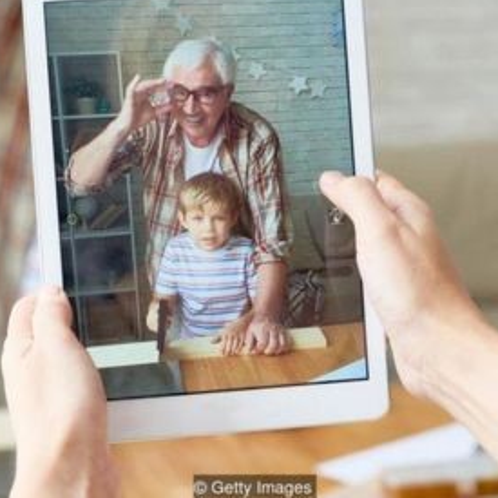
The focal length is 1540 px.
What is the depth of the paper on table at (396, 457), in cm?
180.1
